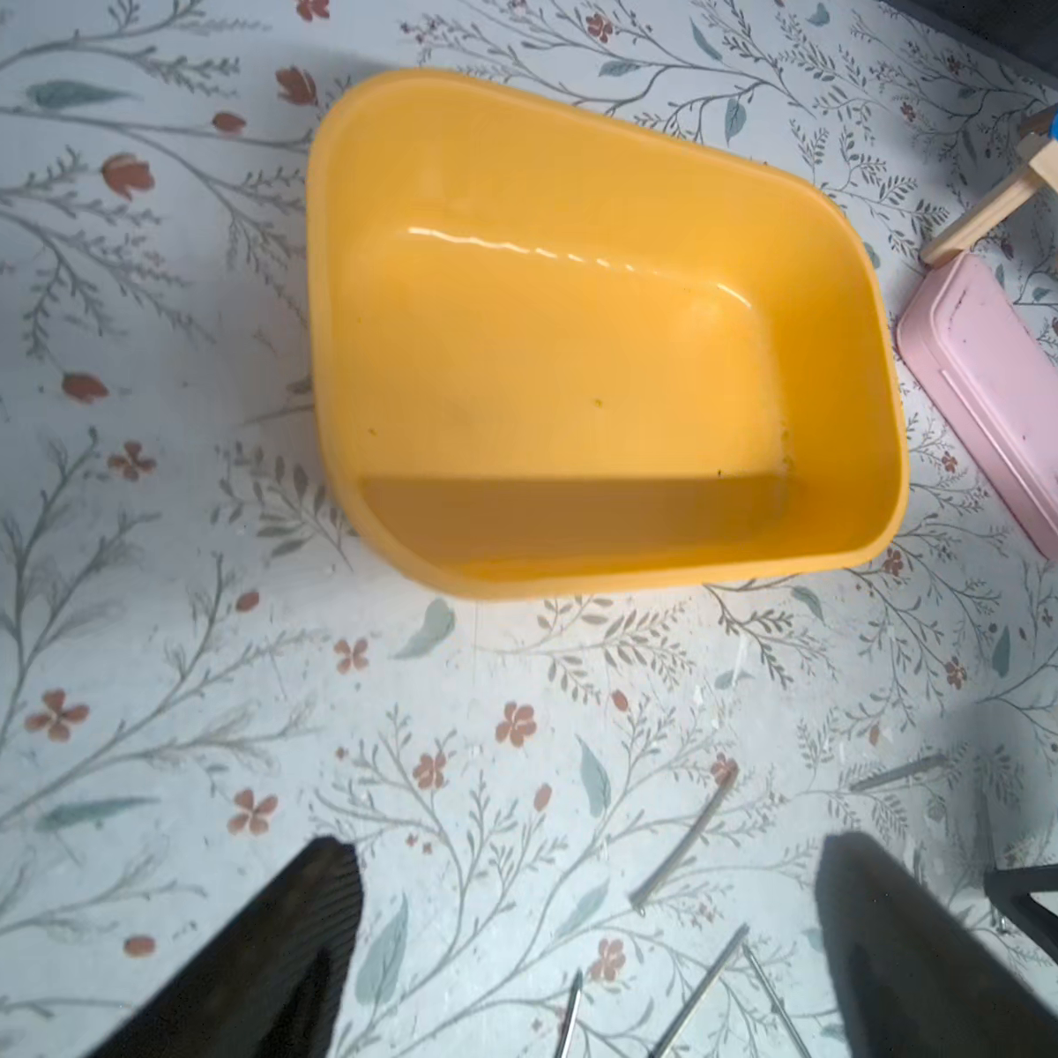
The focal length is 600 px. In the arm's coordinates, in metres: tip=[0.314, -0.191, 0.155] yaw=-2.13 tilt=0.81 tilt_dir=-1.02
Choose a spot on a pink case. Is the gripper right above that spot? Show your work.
Pink case: at (985, 372)
Going straight down, the gripper lands at: (421, 764)
Offset right in the picture: about 0.321 m
Offset up in the picture: about 0.197 m
Picture right, in the arm's axes = (cos(yaw), sin(yaw)) = (cos(-2.13), sin(-2.13)) = (-0.531, -0.848)
Picture up, in the arm's axes = (-sin(yaw), cos(yaw)) = (0.848, -0.531)
Move = offset right * picture right + offset up * picture up = 0.321 * (-0.531, -0.848) + 0.197 * (0.848, -0.531) = (-0.003, -0.377) m
Target = tip + move = (0.314, -0.191) + (-0.003, -0.377) = (0.311, -0.568) m
Distance to move = sqrt((-0.003)^2 + (-0.377)^2) = 0.377 m
Lined up (within 0.02 m)? 0.377 >= 0.02, so no
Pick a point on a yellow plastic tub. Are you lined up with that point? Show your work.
Yellow plastic tub: at (603, 361)
Going straight down, the gripper lands at: (421, 764)
Offset right in the picture: about 0.072 m
Offset up in the picture: about 0.162 m
Picture right, in the arm's axes = (cos(yaw), sin(yaw)) = (cos(-2.13), sin(-2.13)) = (-0.531, -0.848)
Picture up, in the arm's axes = (-sin(yaw), cos(yaw)) = (0.848, -0.531)
Move = offset right * picture right + offset up * picture up = 0.072 * (-0.531, -0.848) + 0.162 * (0.848, -0.531) = (0.099, -0.147) m
Target = tip + move = (0.314, -0.191) + (0.099, -0.147) = (0.413, -0.338) m
Distance to move = sqrt(0.099^2 + (-0.147)^2) = 0.177 m
Lined up (within 0.02 m)? 0.177 >= 0.02, so no
